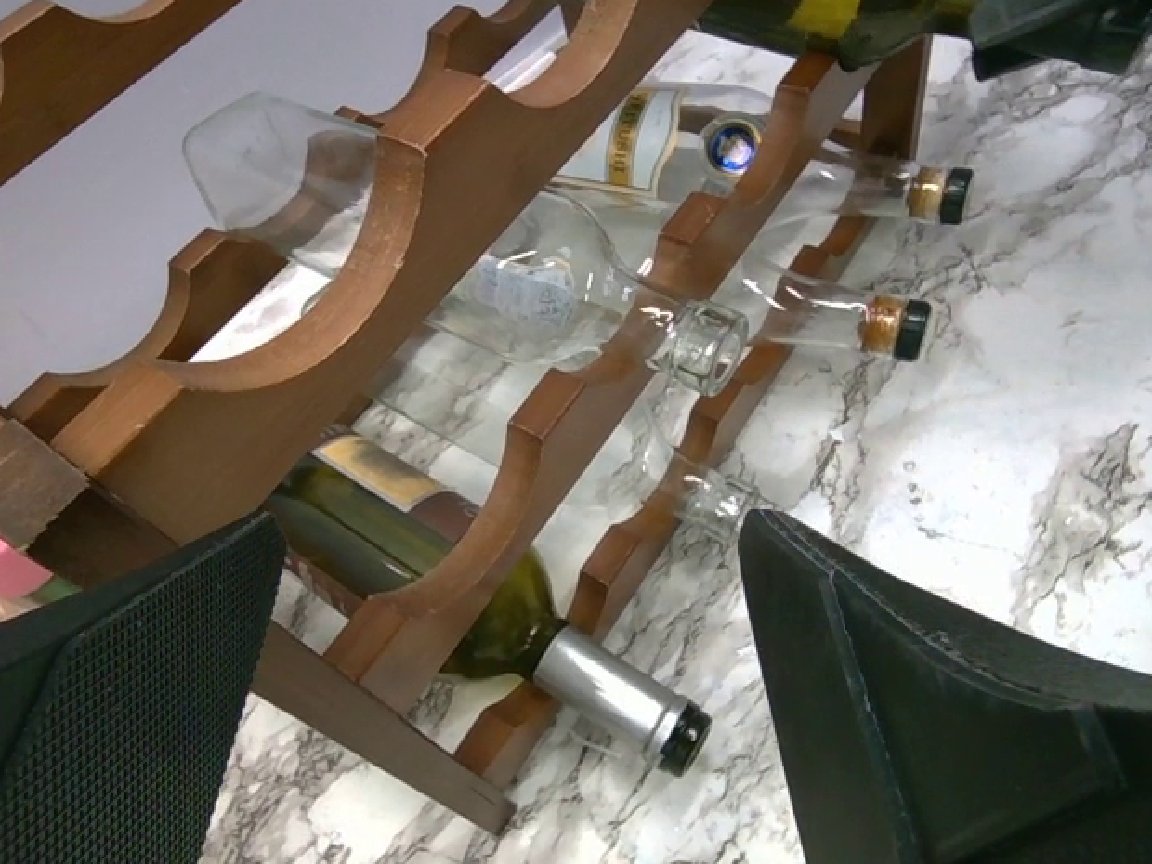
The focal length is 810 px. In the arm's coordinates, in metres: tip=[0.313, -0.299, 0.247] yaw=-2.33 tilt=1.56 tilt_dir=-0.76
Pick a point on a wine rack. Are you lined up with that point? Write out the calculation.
Wine rack: pixel (138, 446)
Going straight down, the gripper lands at: (662, 823)
Error right in the picture ≈ -0.060 m
Error up in the picture ≈ 0.008 m
Picture right, in the arm's axes = (cos(yaw), sin(yaw)) = (cos(-2.33), sin(-2.33)) = (-0.688, -0.725)
Picture up, in the arm's axes = (-sin(yaw), cos(yaw)) = (0.725, -0.688)
Move = error right × picture right + error up × picture up = -0.060 × (-0.688, -0.725) + 0.008 × (0.725, -0.688) = (0.047, 0.038) m
New position = tip + move = (0.313, -0.299) + (0.047, 0.038) = (0.360, -0.261) m
Distance to move = √(0.047² + 0.038²) = 0.060 m
Lined up (within 0.02 m)? 0.060 ≥ 0.02, so no
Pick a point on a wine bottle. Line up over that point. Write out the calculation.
Wine bottle: pixel (368, 515)
Going straight down, the gripper lands at: (662, 823)
Error right in the picture ≈ -0.107 m
Error up in the picture ≈ 0.112 m
Picture right, in the arm's axes = (cos(yaw), sin(yaw)) = (cos(-2.33), sin(-2.33)) = (-0.688, -0.725)
Picture up, in the arm's axes = (-sin(yaw), cos(yaw)) = (0.725, -0.688)
Move = error right × picture right + error up × picture up = -0.107 × (-0.688, -0.725) + 0.112 × (0.725, -0.688) = (0.155, 0.001) m
New position = tip + move = (0.313, -0.299) + (0.155, 0.001) = (0.468, -0.298) m
Distance to move = √(0.155² + 0.001²) = 0.155 m
Lined up already (within 0.02 m)? 0.155 ≥ 0.02, so no
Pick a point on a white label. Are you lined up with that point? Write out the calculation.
White label: pixel (625, 153)
Going straight down, the gripper lands at: (662, 823)
Error right in the picture ≈ 0.023 m (measured parallel to the ground, though from here the point appears left of the landing spot)
Error up in the picture ≈ 0.333 m
Picture right, in the arm's axes = (cos(yaw), sin(yaw)) = (cos(-2.33), sin(-2.33)) = (-0.688, -0.725)
Picture up, in the arm's axes = (-sin(yaw), cos(yaw)) = (0.725, -0.688)
Move = error right × picture right + error up × picture up = 0.023 × (-0.688, -0.725) + 0.333 × (0.725, -0.688) = (0.226, -0.246) m
New position = tip + move = (0.313, -0.299) + (0.226, -0.246) = (0.539, -0.545) m
Distance to move = √(0.226² + (-0.246)²) = 0.334 m
Lined up (within 0.02 m)? 0.334 ≥ 0.02, so no
